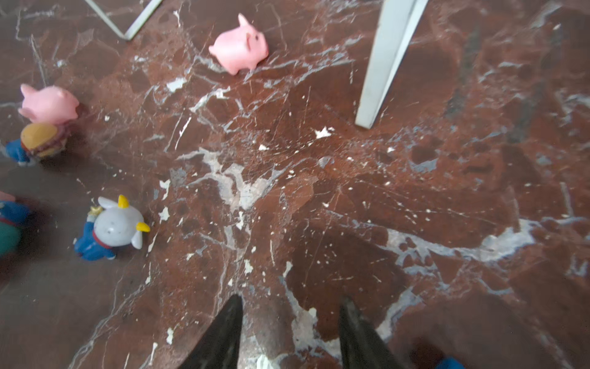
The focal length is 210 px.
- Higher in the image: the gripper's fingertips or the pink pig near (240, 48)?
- The pink pig near (240, 48) is higher in the image.
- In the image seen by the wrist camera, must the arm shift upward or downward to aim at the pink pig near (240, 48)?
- Shift up, then it points at the pink pig near (240, 48).
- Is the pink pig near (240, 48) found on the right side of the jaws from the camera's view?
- No.
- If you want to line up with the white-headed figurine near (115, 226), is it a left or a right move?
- left
